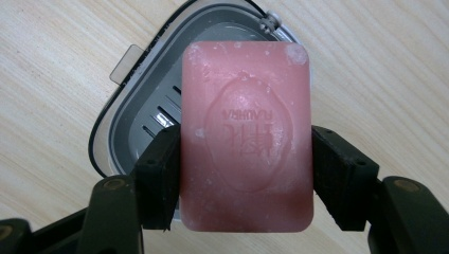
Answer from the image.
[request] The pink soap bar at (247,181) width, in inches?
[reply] 2.0 inches.
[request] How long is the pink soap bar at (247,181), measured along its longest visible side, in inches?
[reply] 2.8 inches.
